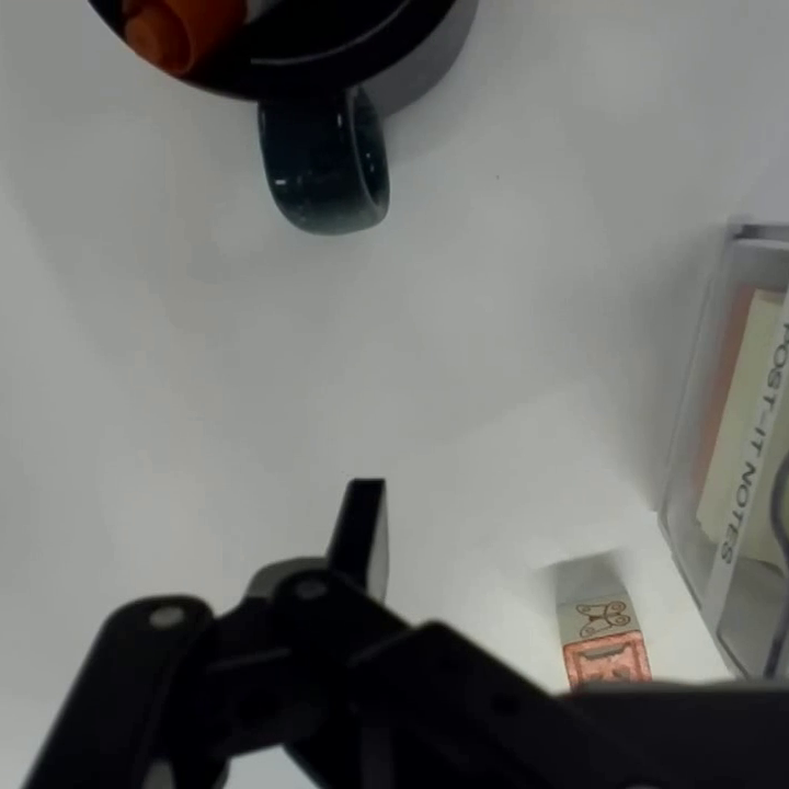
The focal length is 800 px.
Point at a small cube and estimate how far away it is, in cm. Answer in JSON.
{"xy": [605, 641], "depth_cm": 29.3}
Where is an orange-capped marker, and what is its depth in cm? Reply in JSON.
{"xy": [182, 31], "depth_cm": 17.5}
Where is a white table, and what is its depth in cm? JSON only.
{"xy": [111, 438], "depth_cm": 31.5}
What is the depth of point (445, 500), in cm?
31.7
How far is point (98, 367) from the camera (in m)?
0.308
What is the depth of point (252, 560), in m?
0.326
